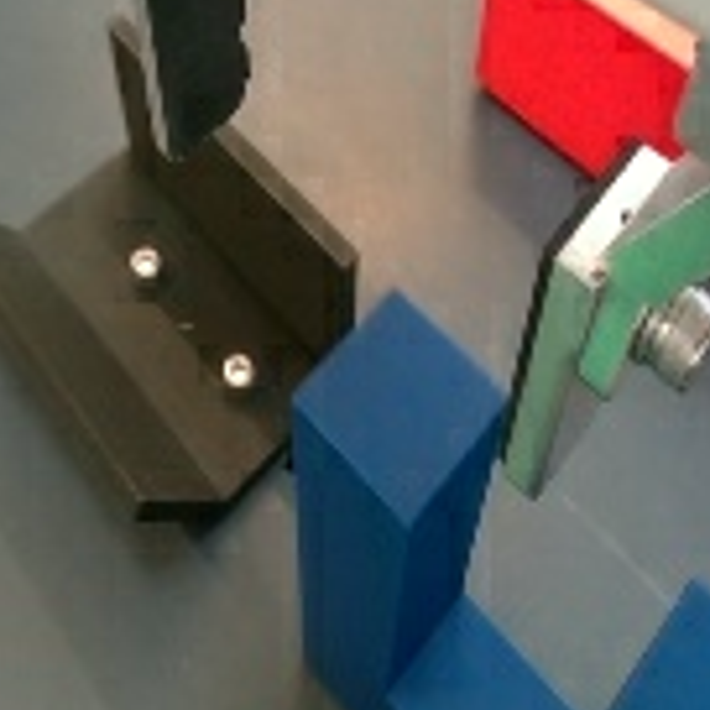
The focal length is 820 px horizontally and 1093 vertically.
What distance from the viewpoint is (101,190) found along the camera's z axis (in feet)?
1.018

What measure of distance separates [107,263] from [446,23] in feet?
0.570

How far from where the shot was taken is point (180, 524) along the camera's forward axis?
0.833 ft

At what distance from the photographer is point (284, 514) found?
0.843ft

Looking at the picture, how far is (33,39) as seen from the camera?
362 millimetres

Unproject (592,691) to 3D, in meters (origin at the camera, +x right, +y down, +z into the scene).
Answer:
(0.068, 0.073, 0.234)

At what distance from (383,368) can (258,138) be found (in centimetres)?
19.4

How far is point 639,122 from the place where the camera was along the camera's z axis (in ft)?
0.989

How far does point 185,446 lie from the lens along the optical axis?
260mm

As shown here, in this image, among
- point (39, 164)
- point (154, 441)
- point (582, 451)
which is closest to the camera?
point (154, 441)

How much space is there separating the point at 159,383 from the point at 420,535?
0.143 meters

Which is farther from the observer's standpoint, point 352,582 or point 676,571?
point 676,571

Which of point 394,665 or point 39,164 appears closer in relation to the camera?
point 394,665

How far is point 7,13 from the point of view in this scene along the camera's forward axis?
370mm

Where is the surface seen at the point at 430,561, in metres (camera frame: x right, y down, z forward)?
(0.015, 0.032, 0.167)

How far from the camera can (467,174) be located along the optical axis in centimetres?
32.9

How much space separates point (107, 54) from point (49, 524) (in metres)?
0.175

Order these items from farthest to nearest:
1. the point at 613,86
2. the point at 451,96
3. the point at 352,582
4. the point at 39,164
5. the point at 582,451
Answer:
the point at 451,96 > the point at 39,164 > the point at 613,86 > the point at 582,451 > the point at 352,582

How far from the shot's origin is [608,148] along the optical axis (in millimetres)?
317

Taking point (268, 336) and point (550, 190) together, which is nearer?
point (268, 336)

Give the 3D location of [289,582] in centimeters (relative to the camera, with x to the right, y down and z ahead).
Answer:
(-2.0, 5.2, 24.6)

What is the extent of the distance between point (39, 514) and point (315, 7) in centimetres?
21.4

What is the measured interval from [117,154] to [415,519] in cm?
21.8
